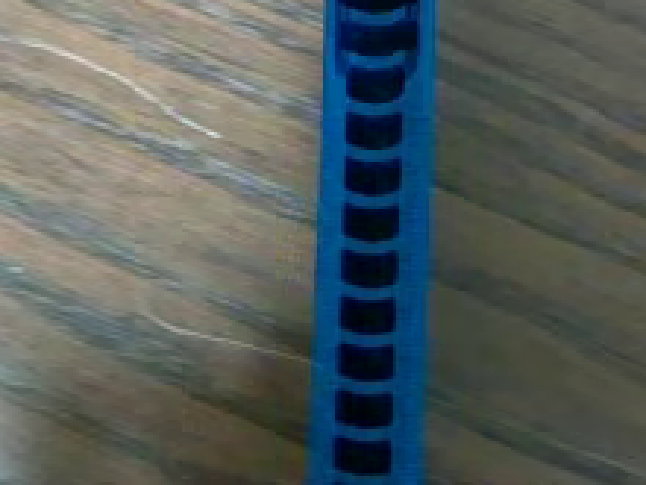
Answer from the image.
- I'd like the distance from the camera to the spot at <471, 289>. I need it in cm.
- 11 centimeters
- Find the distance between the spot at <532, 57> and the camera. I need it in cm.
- 11 centimeters
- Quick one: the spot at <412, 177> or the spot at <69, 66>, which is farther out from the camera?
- the spot at <69, 66>
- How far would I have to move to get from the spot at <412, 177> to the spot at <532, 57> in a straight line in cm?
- 4 centimeters
